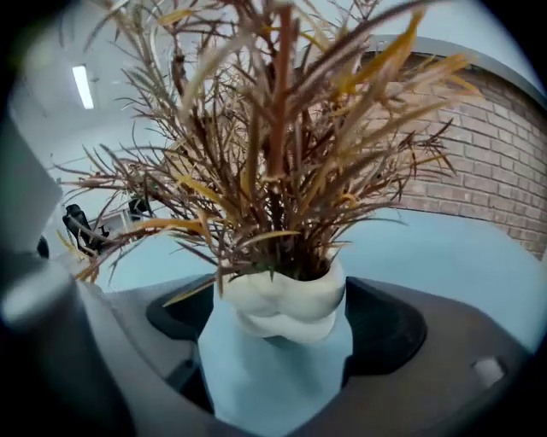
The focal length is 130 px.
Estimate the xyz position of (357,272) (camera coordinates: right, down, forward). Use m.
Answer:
(0.114, 0.077, 0.152)

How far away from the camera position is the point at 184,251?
24.6cm

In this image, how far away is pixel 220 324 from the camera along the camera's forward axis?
0.103m

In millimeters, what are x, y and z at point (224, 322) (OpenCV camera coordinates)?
(-52, 109, 106)

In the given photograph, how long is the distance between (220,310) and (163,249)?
0.250 metres

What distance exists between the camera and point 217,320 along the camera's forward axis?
10.7cm

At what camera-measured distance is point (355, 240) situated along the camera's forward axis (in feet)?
0.759

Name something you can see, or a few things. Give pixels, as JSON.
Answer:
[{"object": "small white pot", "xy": [284, 300]}]

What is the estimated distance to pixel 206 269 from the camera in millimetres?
189

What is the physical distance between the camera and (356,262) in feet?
0.563

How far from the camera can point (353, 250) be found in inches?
7.93

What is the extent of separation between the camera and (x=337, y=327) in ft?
0.298
